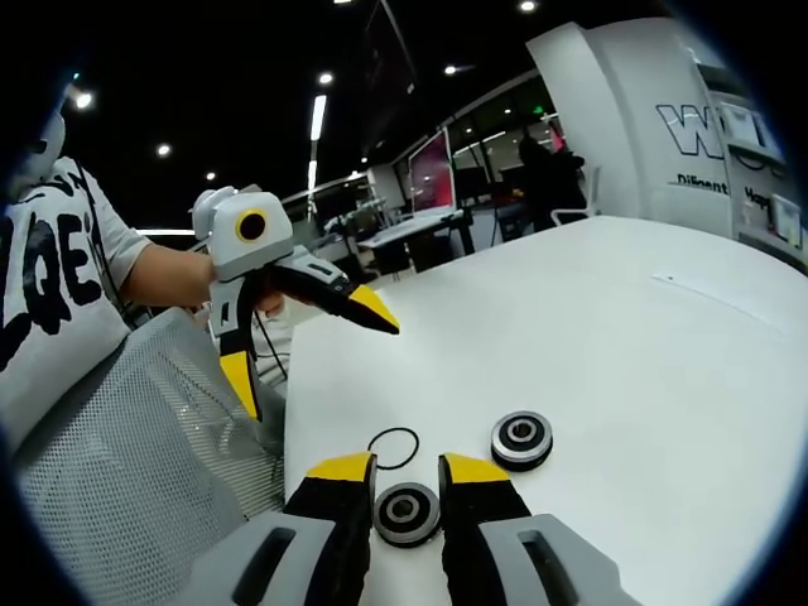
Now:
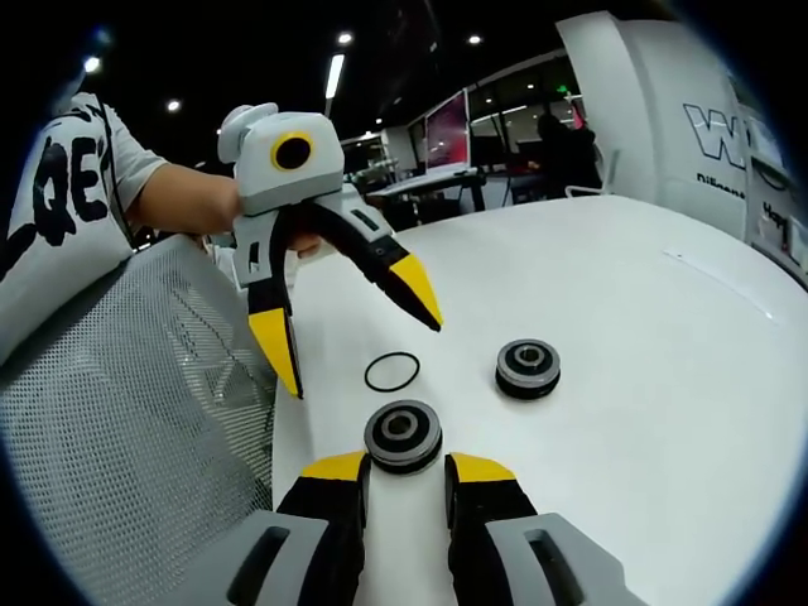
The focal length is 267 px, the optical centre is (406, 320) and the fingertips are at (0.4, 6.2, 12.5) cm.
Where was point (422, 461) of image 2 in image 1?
[423, 538]
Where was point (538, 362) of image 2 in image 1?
[531, 437]
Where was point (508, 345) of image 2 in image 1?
[501, 419]
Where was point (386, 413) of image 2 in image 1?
[391, 496]
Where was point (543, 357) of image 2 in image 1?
[535, 431]
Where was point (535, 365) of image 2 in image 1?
[528, 440]
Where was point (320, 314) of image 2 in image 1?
[318, 382]
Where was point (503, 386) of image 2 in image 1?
[498, 460]
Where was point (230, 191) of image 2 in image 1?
[205, 264]
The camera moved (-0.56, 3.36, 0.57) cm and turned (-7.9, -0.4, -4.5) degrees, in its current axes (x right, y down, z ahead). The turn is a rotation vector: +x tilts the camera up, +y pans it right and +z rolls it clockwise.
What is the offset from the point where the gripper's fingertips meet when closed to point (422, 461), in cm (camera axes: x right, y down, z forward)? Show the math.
Same point in image 1: (423, 538)
Lens distortion: too large to triangulate
Depth by eye ≈ 12.2 cm
Right of the camera ≈ 0.8 cm
Down from the camera ≈ 7.1 cm
Offset = (right, down, depth) - fingertips = (0.8, 7.1, 12.2) - (0.4, 6.2, 12.5) = (0.4, 0.9, -0.3) cm
Between the fingers? yes
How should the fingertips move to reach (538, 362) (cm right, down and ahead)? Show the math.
Same point in image 1: (531, 437)
Lens distortion: too large to triangulate
Depth by eye ≈ 14.7 cm
Right of the camera ≈ 8.0 cm
Down from the camera ≈ 2.6 cm
Offset = (right, down, depth) - fingertips = (8.0, 2.6, 14.7) - (0.4, 6.2, 12.5) = (7.6, -3.6, 2.2) cm
Between the fingers? no
